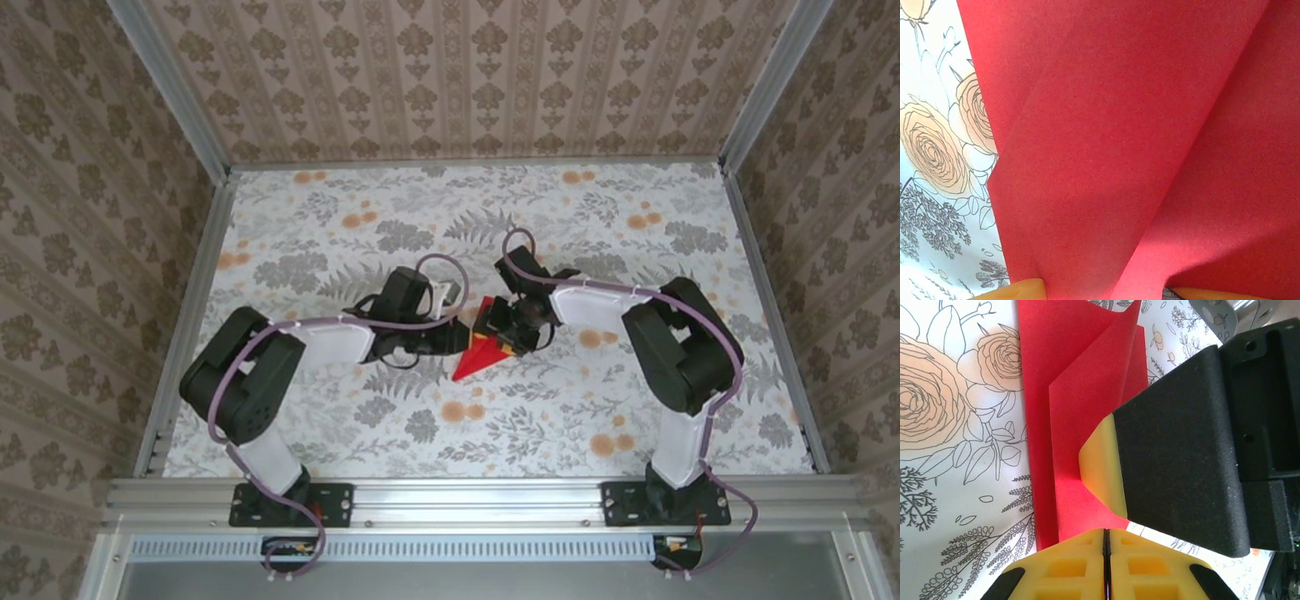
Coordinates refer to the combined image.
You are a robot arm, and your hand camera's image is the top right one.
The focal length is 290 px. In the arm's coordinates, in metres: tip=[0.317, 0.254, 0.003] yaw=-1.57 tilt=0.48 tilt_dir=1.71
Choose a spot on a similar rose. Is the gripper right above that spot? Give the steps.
Similar rose: pixel (933, 145)
Spot straight below the gripper: (1115, 289)
Offset right in the image ≈ -0.080 m
Offset up in the image ≈ 0.035 m
Image right, in the arm's axes = (cos(yaw), sin(yaw)) = (cos(-1.57), sin(-1.57)) = (0.001, -1.000)
Image up, in the arm's axes = (-sin(yaw), cos(yaw)) = (1.000, 0.001)
Move = offset right * image right + offset up * image up = -0.080 * (0.001, -1.000) + 0.035 * (1.000, 0.001) = (0.035, 0.080) m
New position = tip + move = (0.317, 0.254) + (0.035, 0.080) = (0.352, 0.334) m
Distance to move = sqrt(0.035^2 + 0.080^2) = 0.087 m
Lined up (within 0.02 m)? 0.087 >= 0.02, so no
